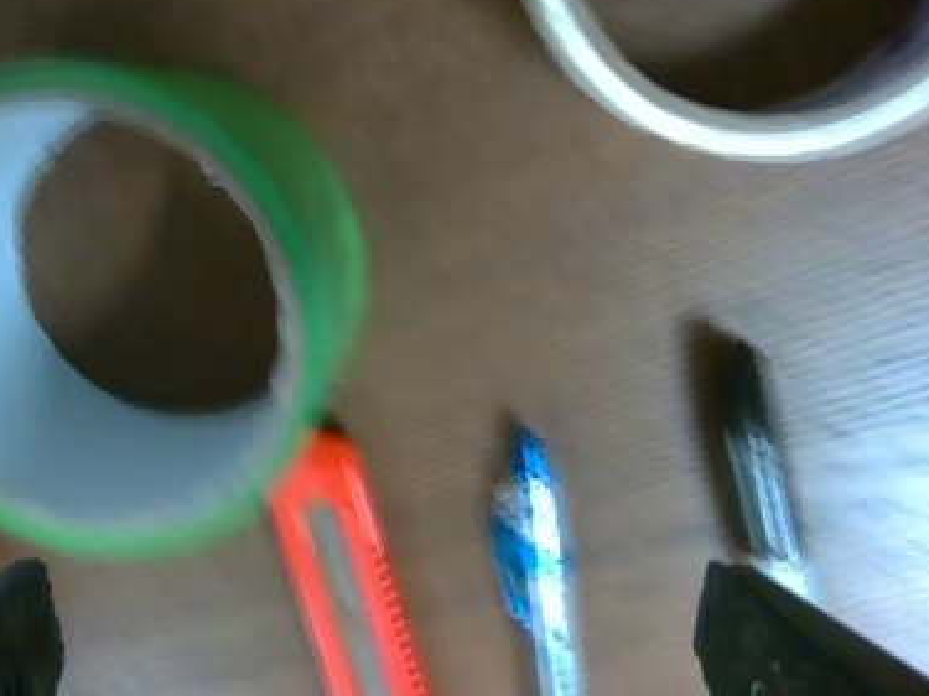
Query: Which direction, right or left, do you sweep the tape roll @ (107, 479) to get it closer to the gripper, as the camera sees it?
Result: right
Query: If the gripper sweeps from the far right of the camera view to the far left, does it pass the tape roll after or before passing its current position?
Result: after
